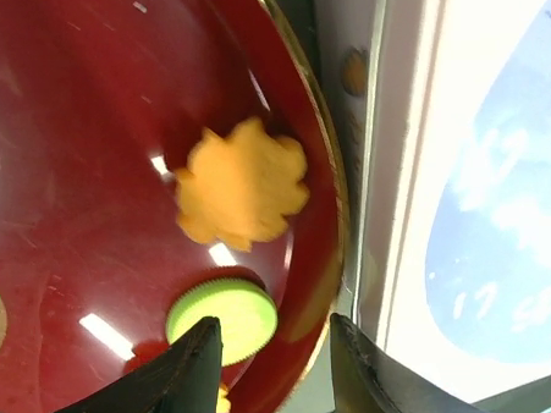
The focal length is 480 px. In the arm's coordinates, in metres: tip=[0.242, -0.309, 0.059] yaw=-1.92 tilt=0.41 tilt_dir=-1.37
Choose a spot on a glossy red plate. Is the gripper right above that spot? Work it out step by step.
Glossy red plate: at (40, 99)
Where the gripper would land: (233, 246)
Offset right in the image ≈ -0.051 m
Offset up in the image ≈ 0.064 m
Image right, in the arm's axes = (cos(yaw), sin(yaw)) = (cos(-1.92), sin(-1.92)) = (-0.342, -0.940)
Image up, in the arm's axes = (-sin(yaw), cos(yaw)) = (0.940, -0.342)
Move = offset right × image right + offset up × image up = -0.051 × (-0.342, -0.940) + 0.064 × (0.940, -0.342) = (0.078, 0.026) m
Target = tip + move = (0.242, -0.309) + (0.078, 0.026) = (0.320, -0.283) m
Length of the move = √(0.078² + 0.026²) = 0.082 m
Lined up (within 0.02 m)? 0.082 ≥ 0.02, so no
